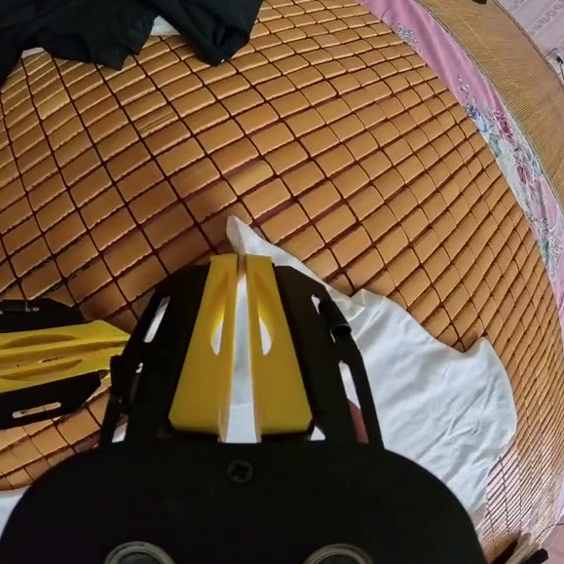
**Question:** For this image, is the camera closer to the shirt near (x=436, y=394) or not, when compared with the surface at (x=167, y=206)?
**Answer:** No

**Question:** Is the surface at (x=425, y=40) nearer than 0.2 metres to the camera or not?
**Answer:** No

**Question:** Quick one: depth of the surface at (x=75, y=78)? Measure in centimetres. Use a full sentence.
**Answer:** Seen from the camera, the surface at (x=75, y=78) lies at a depth of 17.8 centimetres.

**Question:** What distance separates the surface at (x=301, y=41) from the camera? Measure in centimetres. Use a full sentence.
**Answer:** The camera is separated from the surface at (x=301, y=41) by 24.5 centimetres.

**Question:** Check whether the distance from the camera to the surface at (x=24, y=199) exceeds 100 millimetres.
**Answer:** Yes

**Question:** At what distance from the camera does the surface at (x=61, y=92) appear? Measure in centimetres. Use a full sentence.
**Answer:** In camera coordinates, the surface at (x=61, y=92) has a depth of 17.5 centimetres.

